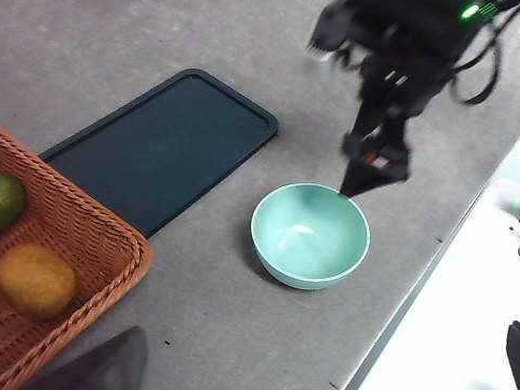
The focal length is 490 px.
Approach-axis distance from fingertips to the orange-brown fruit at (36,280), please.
roughly 26 centimetres

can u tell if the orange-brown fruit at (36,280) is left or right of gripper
left

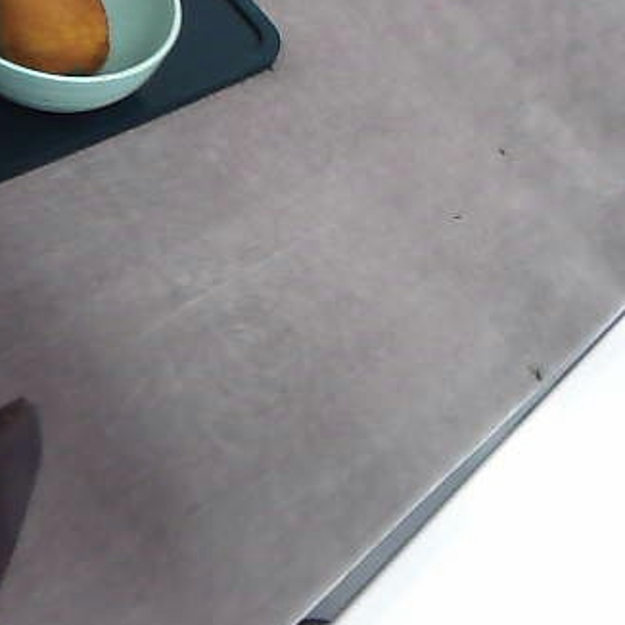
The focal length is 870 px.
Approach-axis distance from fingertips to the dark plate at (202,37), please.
roughly 43 centimetres

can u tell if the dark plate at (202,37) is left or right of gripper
left

